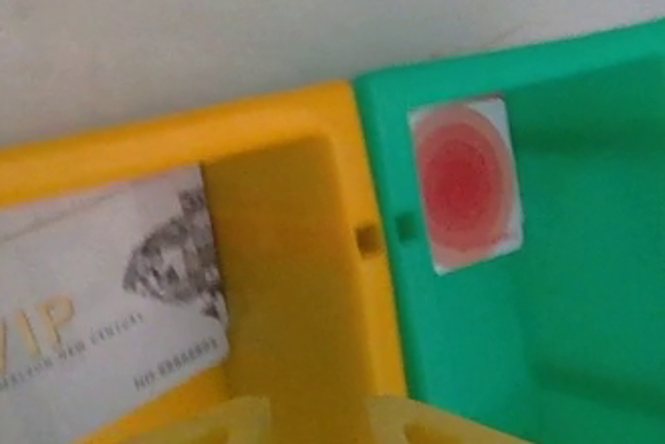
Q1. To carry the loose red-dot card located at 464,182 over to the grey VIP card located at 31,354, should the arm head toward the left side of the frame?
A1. Yes

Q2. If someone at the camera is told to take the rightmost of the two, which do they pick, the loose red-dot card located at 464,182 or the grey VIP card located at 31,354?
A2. The loose red-dot card

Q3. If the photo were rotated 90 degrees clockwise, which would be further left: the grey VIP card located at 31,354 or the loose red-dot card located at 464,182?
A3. The grey VIP card

